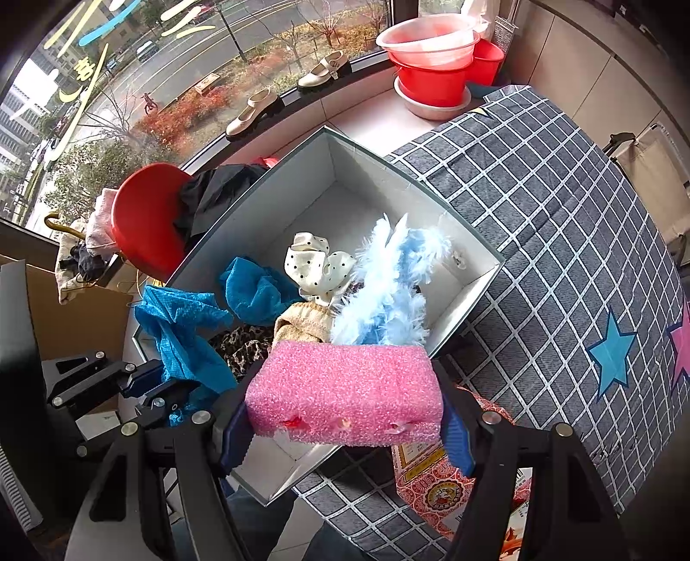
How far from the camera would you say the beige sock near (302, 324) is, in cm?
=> Approximately 21.9 centimetres.
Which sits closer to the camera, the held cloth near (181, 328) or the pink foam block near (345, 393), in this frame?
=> The pink foam block is closest.
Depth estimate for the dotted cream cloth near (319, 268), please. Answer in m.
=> 0.228 metres, roughly.
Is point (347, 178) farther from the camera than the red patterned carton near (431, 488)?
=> yes
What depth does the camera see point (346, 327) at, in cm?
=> 19.2 centimetres, roughly.
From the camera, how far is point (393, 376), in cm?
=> The depth is 9.7 centimetres.
